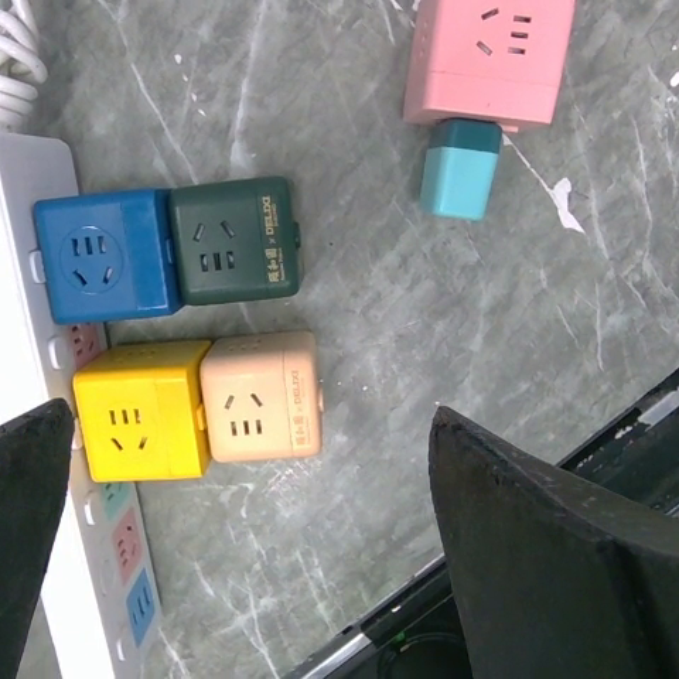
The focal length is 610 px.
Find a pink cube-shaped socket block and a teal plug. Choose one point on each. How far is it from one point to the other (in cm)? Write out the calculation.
Pink cube-shaped socket block: at (491, 43), depth ≈ 26.3 cm
Teal plug: at (466, 140), depth ≈ 28.2 cm
Difference in the image plane ≈ 3.7 cm
Depth difference = 28.2 - 26.3 = 1.9 cm
Total distance = √(difference in the image plane² + depth difference²) = √(3.7² + 1.9²) = 4.2 cm
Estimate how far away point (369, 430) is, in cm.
37.1
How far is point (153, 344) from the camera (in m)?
0.35
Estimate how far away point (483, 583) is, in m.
0.11
